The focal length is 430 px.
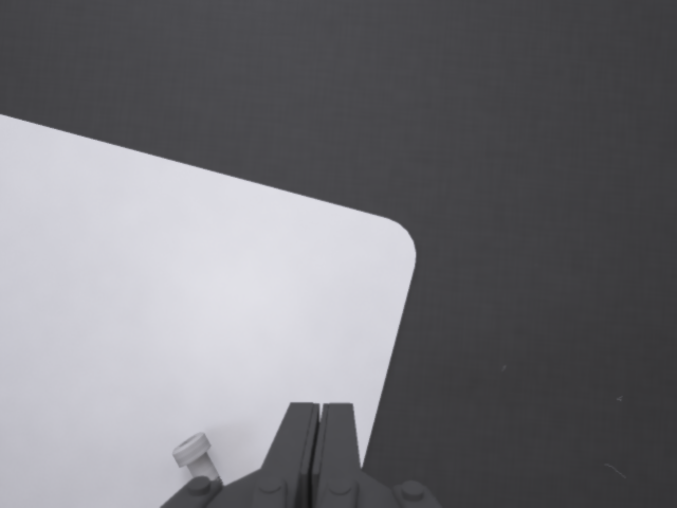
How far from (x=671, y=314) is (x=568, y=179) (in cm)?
6.5

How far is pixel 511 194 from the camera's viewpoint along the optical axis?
0.166 meters

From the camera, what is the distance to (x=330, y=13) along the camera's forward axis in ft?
0.556

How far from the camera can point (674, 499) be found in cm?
16.0

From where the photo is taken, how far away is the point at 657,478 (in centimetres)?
16.0

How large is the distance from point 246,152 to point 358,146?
44 mm

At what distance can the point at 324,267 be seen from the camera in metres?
0.164

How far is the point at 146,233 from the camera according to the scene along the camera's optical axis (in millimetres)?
164

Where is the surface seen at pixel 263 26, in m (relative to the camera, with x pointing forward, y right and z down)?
(0.169, -0.030, -0.090)

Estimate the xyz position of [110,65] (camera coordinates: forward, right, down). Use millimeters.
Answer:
(168, -90, -75)

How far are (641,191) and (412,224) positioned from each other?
3.56 inches

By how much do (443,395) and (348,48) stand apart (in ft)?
0.460

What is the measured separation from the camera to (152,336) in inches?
6.40

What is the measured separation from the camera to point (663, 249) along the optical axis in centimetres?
16.5
